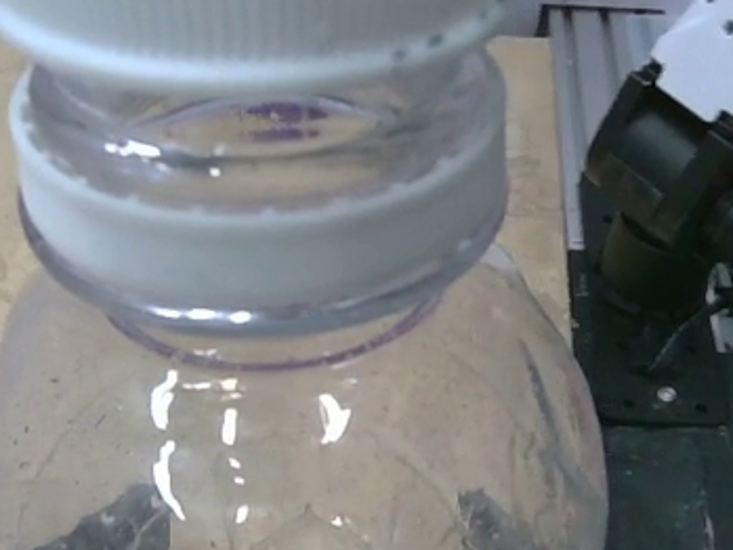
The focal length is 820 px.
more remote of pixel (x=545, y=286) and pixel (x=633, y=534) - Pixel (x=545, y=286).
pixel (x=633, y=534) / pixel (x=545, y=286) distance - 17.0 cm.
pixel (x=17, y=248) vs pixel (x=664, y=28) nearer - Pixel (x=17, y=248).
